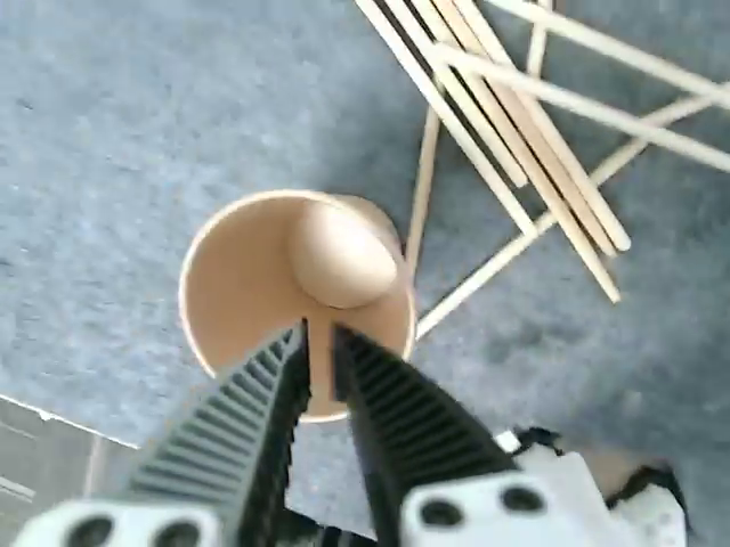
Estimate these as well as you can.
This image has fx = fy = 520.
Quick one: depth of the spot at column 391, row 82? 0.213 m from the camera.
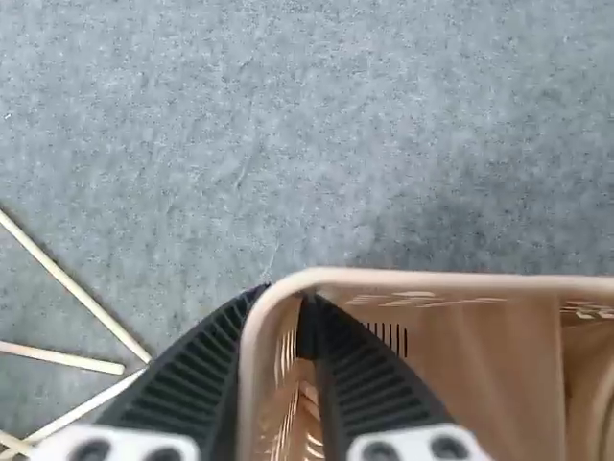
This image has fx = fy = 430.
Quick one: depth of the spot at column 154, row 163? 0.294 m from the camera.
